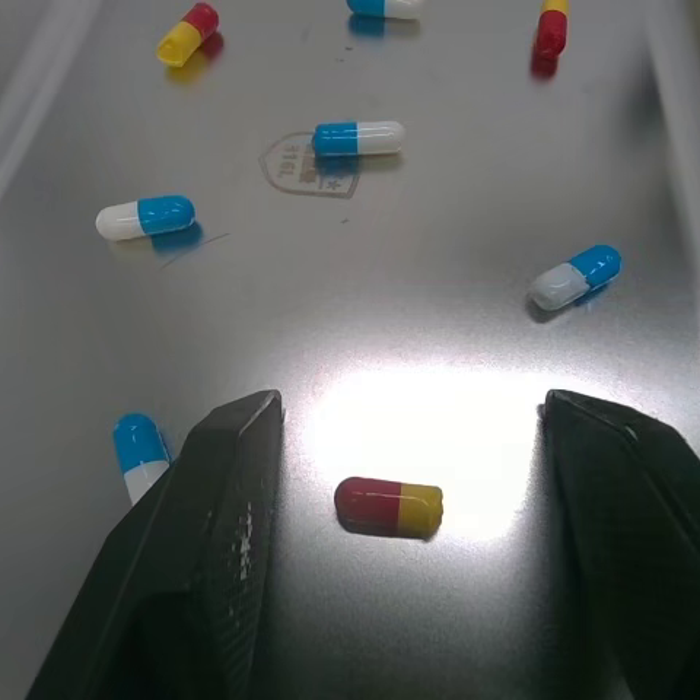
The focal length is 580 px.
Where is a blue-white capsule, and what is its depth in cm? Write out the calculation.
Pixel: (592, 269)
Edges: (534, 300), (619, 254)
Size in the image = √((619 - 534)² + (300 - 254)²) = 97 px
Physical size ≈ 1.9 cm
Depth = focal length × physical size / size in the image = 580 × 1.9 / 97 = 11.4 cm
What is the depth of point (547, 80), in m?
0.14
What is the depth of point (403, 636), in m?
0.09
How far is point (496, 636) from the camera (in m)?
0.09
